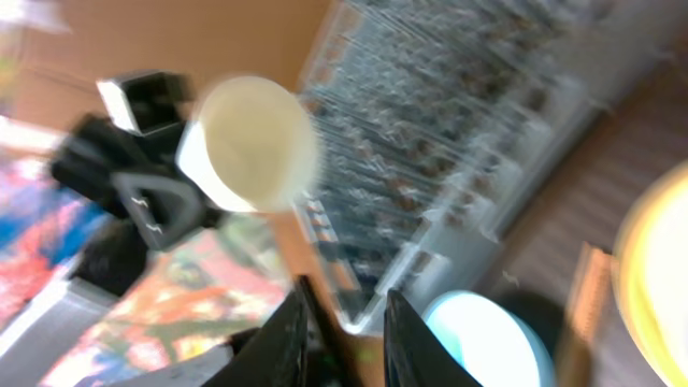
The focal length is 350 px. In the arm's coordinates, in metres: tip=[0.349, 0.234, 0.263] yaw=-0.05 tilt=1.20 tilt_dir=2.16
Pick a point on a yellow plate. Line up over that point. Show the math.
Yellow plate: at (636, 310)
Going straight down, the gripper lands at: (678, 337)
Error right in the picture ≈ -0.015 m
Error up in the picture ≈ 0.017 m
Picture right, in the arm's axes = (cos(yaw), sin(yaw)) = (cos(-0.05), sin(-0.05)) = (0.999, -0.050)
Picture up, in the arm's axes = (-sin(yaw), cos(yaw)) = (0.050, 0.999)
Move = error right × picture right + error up × picture up = -0.015 × (0.999, -0.050) + 0.017 × (0.050, 0.999) = (-0.014, 0.018) m
Goal = tip + move = (0.349, 0.234) + (-0.014, 0.018) = (0.335, 0.252) m
Distance to move = √((-0.014)² + 0.018²) = 0.023 m
Lined up before moving (within 0.02 m)? 0.023 ≥ 0.02, so no
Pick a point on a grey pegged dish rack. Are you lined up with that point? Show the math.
Grey pegged dish rack: at (453, 100)
Going straight down, the gripper lands at: (678, 337)
Error right in the picture ≈ -0.140 m
Error up in the picture ≈ 0.284 m
Picture right, in the arm's axes = (cos(yaw), sin(yaw)) = (cos(-0.05), sin(-0.05)) = (0.999, -0.050)
Picture up, in the arm's axes = (-sin(yaw), cos(yaw)) = (0.050, 0.999)
Move = error right × picture right + error up × picture up = -0.140 × (0.999, -0.050) + 0.284 × (0.050, 0.999) = (-0.126, 0.291) m
Goal = tip + move = (0.349, 0.234) + (-0.126, 0.291) = (0.223, 0.525) m
Distance to move = √((-0.126)² + 0.291²) = 0.317 m
Lined up (within 0.02 m)? 0.317 ≥ 0.02, so no
